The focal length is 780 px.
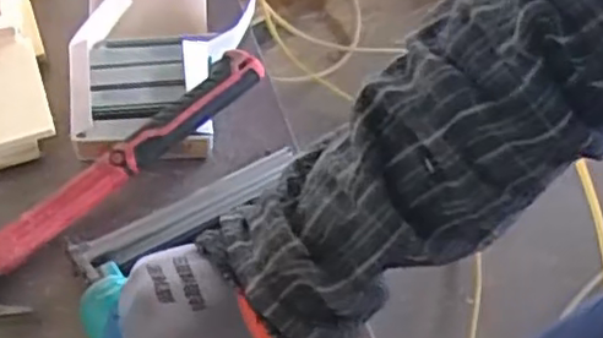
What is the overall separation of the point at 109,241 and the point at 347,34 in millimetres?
1383

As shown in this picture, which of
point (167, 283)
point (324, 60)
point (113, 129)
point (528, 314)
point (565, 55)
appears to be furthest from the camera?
point (324, 60)

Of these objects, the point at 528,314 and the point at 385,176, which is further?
the point at 528,314

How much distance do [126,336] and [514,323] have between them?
4.398 ft

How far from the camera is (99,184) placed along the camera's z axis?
63.2 cm

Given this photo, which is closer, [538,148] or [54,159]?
[538,148]

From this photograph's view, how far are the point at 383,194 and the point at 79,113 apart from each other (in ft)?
1.31

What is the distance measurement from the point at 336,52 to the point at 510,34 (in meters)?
1.41

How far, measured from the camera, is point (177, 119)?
25.66 inches

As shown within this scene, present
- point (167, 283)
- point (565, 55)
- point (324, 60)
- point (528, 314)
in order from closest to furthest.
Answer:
point (565, 55) < point (167, 283) < point (528, 314) < point (324, 60)

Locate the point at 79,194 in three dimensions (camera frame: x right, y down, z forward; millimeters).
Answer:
(-183, 21, 631)

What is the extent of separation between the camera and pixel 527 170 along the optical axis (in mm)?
415

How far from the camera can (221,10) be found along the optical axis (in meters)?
0.83

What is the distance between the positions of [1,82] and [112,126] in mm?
106

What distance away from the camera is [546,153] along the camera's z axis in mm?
408

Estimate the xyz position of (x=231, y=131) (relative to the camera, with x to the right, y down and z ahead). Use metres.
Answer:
(-0.065, -0.034, 0.714)

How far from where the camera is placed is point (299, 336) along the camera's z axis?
41.8 centimetres

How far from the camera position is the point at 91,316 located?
1.846 feet

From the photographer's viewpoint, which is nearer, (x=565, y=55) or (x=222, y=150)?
(x=565, y=55)

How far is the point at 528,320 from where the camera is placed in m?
1.61

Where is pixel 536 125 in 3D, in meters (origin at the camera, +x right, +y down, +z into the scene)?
(0.113, -0.021, 0.389)

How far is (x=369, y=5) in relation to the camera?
6.450ft

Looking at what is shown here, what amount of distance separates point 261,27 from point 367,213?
4.599 ft
